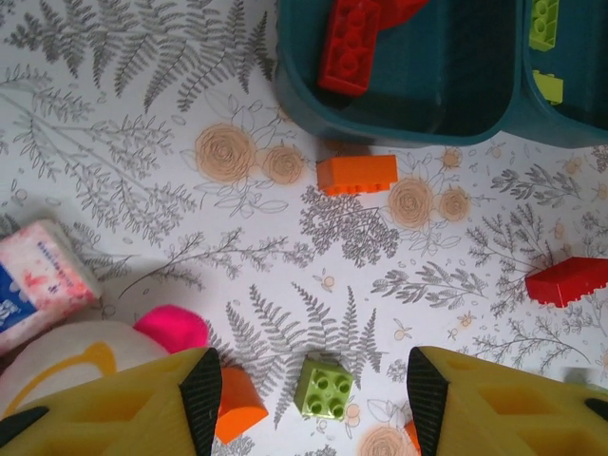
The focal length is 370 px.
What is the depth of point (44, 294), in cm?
19.3
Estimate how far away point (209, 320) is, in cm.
24.6
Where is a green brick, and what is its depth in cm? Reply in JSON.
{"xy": [324, 389], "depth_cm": 24.5}
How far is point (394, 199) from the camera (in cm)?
28.9
